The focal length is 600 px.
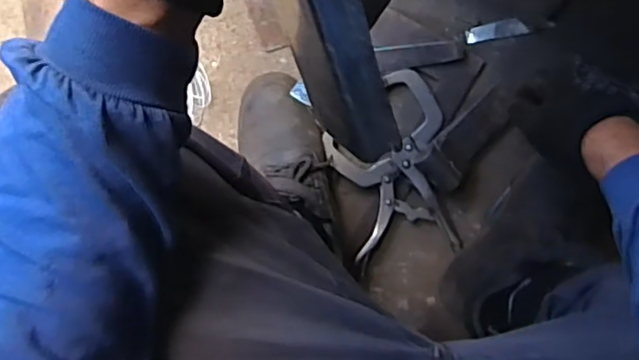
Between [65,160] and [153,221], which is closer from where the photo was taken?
[65,160]

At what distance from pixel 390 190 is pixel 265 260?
1.343ft

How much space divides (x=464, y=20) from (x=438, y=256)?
0.317 metres

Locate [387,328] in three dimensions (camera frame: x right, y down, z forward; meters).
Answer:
(0.055, 0.119, 0.484)

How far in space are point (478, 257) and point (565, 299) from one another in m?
0.164

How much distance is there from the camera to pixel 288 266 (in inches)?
17.19

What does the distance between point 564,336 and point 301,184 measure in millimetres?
331

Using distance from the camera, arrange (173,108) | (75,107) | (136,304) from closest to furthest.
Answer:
(75,107) → (173,108) → (136,304)

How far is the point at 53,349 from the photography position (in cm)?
30.0

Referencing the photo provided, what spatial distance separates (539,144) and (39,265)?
430mm

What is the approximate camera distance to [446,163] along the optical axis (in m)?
0.767

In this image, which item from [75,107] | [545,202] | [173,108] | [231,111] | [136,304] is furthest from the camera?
[231,111]

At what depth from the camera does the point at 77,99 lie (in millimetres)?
260

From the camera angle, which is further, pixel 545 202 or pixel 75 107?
pixel 545 202

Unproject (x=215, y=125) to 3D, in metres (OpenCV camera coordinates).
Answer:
(-0.143, -0.075, 0.828)

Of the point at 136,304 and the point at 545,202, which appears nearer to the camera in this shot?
the point at 136,304

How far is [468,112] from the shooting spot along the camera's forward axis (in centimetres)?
78.4

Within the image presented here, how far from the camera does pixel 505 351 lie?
492 mm

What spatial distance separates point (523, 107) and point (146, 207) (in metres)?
0.394

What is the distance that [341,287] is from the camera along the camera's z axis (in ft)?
1.540

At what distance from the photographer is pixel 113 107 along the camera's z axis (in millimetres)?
266

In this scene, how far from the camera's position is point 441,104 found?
0.796 m

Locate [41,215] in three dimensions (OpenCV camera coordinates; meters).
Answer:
(-0.130, 0.017, 0.281)
